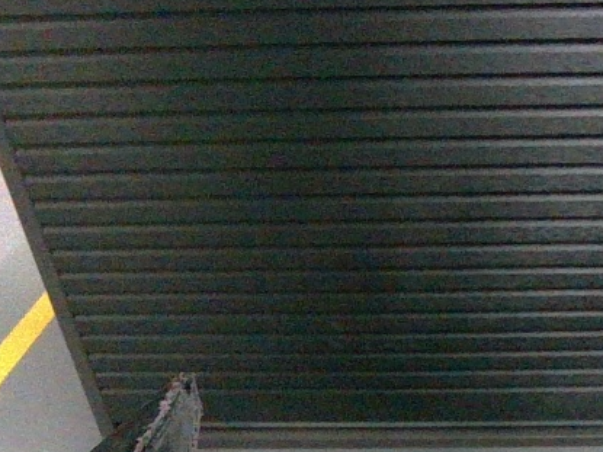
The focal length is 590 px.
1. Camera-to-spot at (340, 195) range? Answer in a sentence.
From the viewpoint of this photo, the spot at (340, 195) is 438 millimeters away.
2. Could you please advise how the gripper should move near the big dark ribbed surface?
Please approach it slowly and gently, so that the gripper doesn't scrape or catch on its ridges.
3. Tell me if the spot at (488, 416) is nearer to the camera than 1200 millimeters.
Yep.
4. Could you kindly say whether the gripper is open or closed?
I'm sorry, but too little of the gripper can be clearly seen to tell whether it is open or closed.
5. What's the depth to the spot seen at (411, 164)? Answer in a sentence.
From where the picture was taken, the spot seen at (411, 164) is about 418 millimeters away.
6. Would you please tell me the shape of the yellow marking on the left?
It is a straight, narrow strip running diagonally.
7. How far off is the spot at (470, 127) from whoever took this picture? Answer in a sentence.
The range from the camera to the spot at (470, 127) is 398 millimeters.
